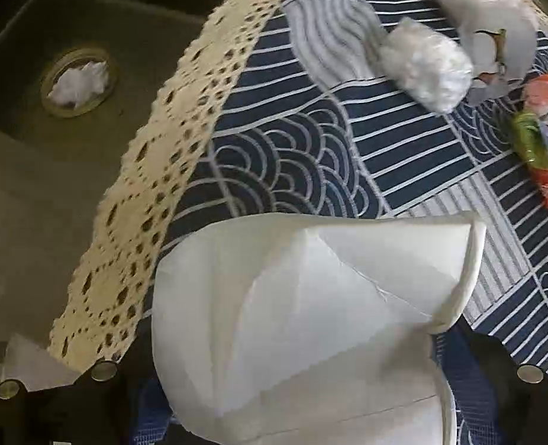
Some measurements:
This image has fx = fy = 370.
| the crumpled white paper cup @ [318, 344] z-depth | 8.0cm. |
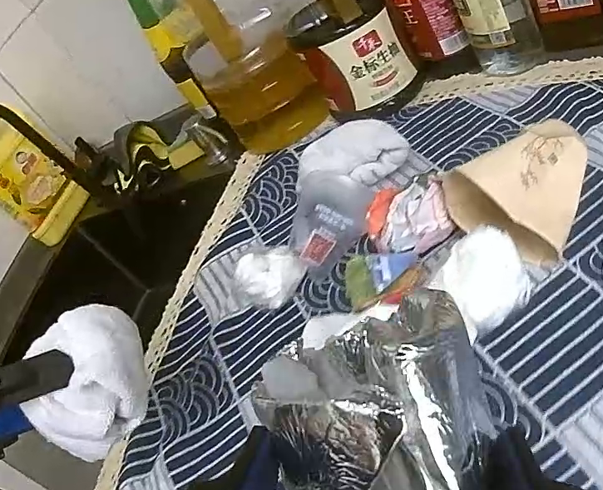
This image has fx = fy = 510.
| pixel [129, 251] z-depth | 82.6cm. |
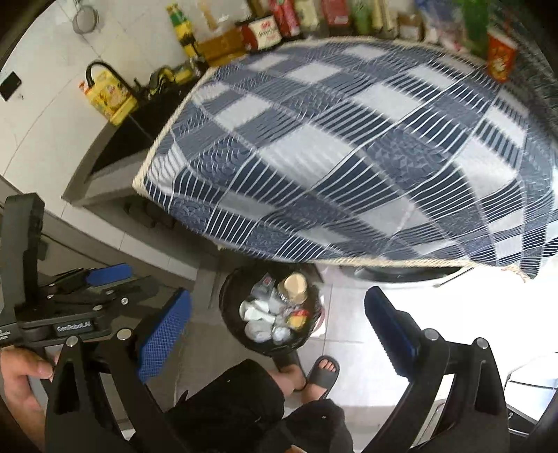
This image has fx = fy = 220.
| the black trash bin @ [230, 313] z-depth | 52.8cm. |
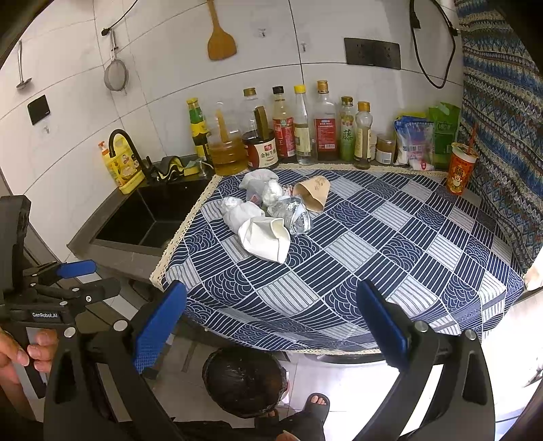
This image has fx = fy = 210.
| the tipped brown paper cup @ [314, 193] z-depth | 44.0cm. |
